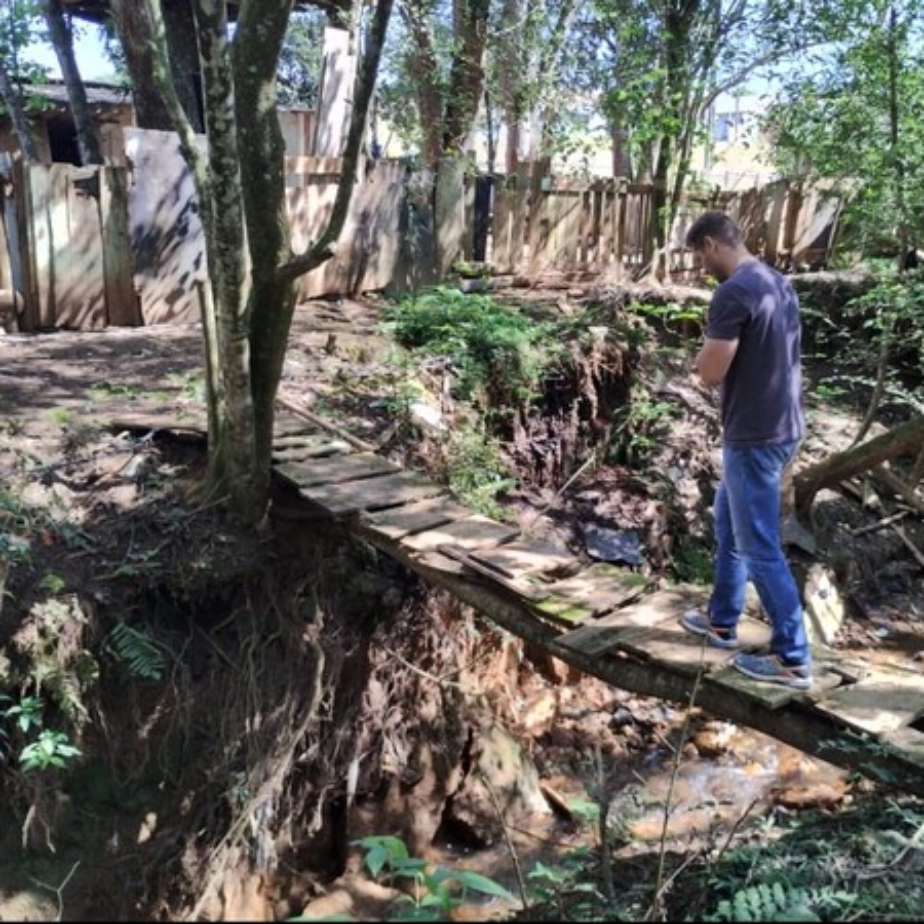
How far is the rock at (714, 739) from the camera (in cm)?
631.2
